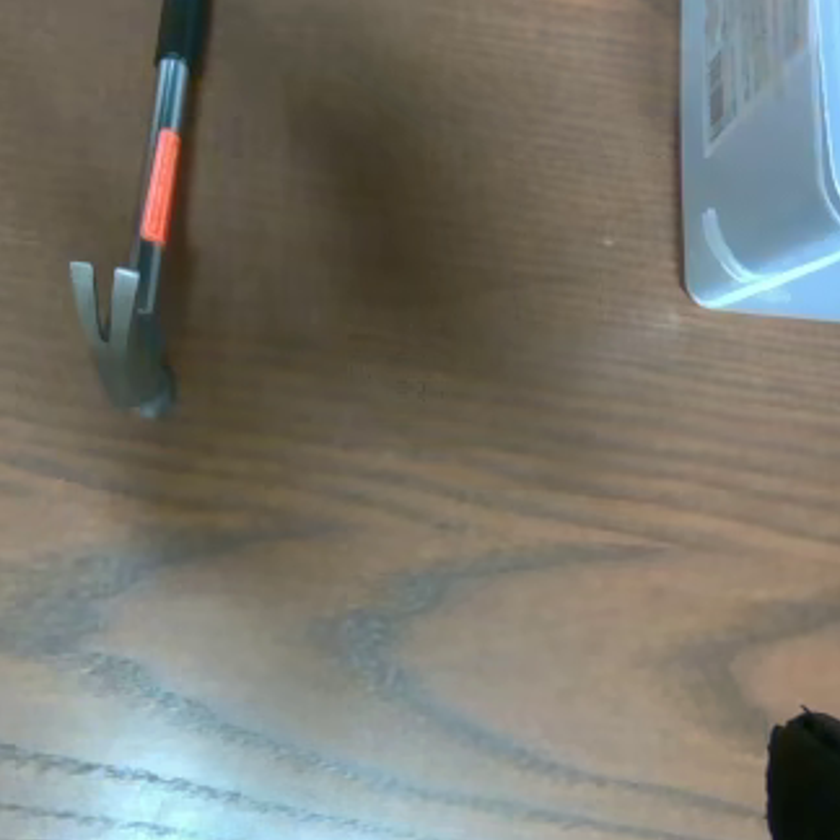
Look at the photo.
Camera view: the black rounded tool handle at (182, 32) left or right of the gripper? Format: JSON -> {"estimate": "left"}
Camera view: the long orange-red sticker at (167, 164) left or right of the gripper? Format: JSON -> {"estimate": "left"}
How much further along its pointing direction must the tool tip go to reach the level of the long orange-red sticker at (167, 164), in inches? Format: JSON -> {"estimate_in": 7}
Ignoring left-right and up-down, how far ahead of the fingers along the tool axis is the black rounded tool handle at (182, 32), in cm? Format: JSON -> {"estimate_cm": 21}
